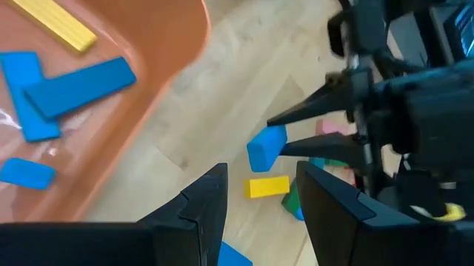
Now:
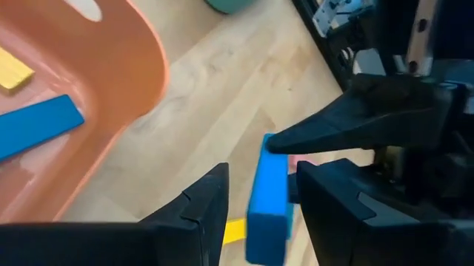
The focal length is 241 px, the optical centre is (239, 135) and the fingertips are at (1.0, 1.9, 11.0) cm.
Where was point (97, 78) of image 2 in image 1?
[146, 41]
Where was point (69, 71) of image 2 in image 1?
[124, 37]
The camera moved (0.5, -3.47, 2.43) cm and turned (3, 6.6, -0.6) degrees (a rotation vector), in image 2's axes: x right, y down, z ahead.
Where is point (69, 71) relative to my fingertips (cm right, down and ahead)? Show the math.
In image 1: (124, 37)
Lens distortion: small
Without the rotation = (124, 37) rotated by (-3, -6.6, 0.6) degrees = (92, 44)
Disparity in y = 44 − 71 = -27 px
Pixels from centre = 44 − 135 = -91 px
Depth = (focal length × move down − pixels from centre × move ahead) / disparity = (241 × (-3.47) − (-91) × 2.43) / (-27) = (-836.27 − (-221.13)) / (-27) = -615.14 / (-27) = 22.8 cm
Right of the camera = (x − centre x) × depth / focal length = (69 − 239) × 22.8 / 241 = -16.1 cm
Down from the camera = (y − centre y) × depth / focal length = (71 − 135) × 22.8 / 241 = -6.1 cm
From the fingertips = (right, down, depth) − fingertips = (-16.1, -6.1, 22.8) − (1.0, 1.9, 11.0) = (-17.1, -8.0, 11.8) cm
Between the fingers? no
